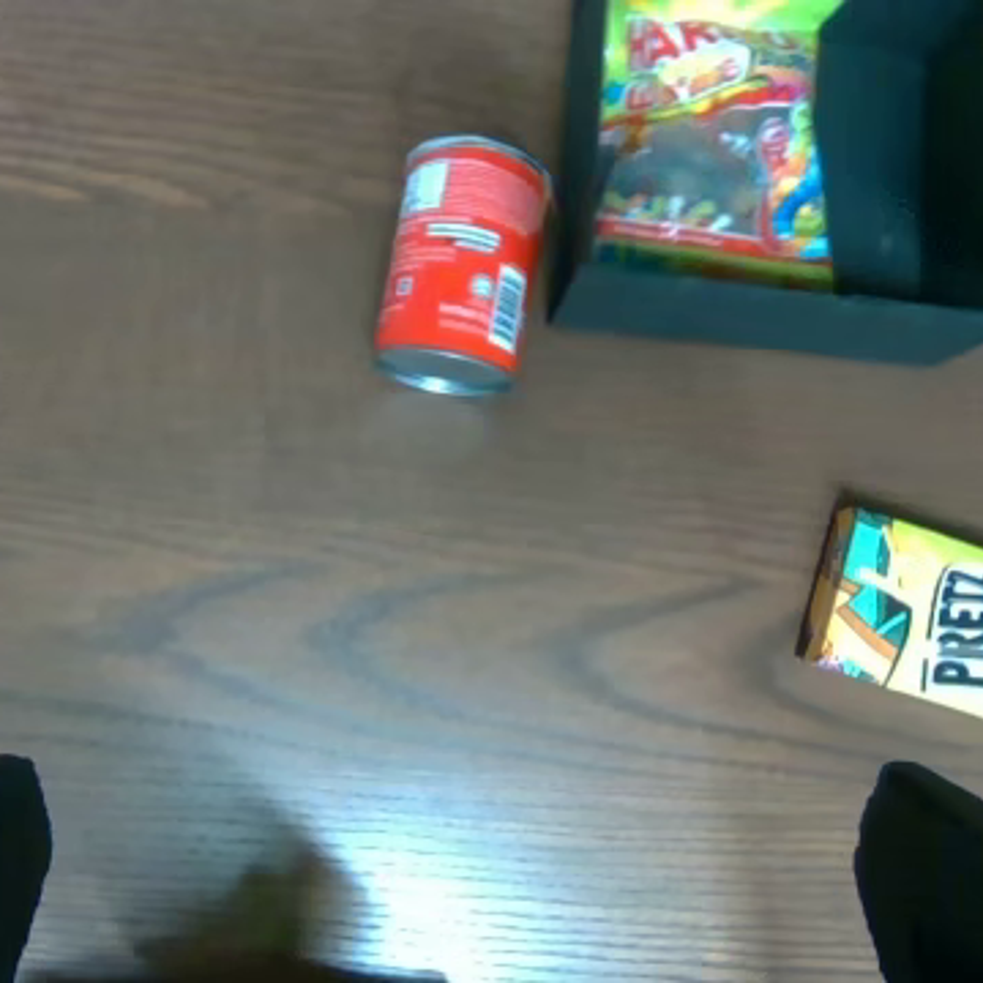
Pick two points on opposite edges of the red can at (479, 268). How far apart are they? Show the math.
True span ≈ 6.4 cm
Opposite edges: (394, 253), (534, 278)
Span in pixels = sqrt((534 - 394)^2 + (278 - 253)^2) = 142 px
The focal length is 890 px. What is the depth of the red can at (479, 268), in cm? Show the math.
Distance = focal length * true span / span in pixels = 890 * 6.4 / 142 = 40.1 cm
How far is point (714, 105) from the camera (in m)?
0.45
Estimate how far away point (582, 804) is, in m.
0.43
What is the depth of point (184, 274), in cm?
45.3
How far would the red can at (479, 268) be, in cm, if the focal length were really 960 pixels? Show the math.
Distance = focal length * true span / span in pixels = 960 * 6.4 / 142 = 43.3 cm
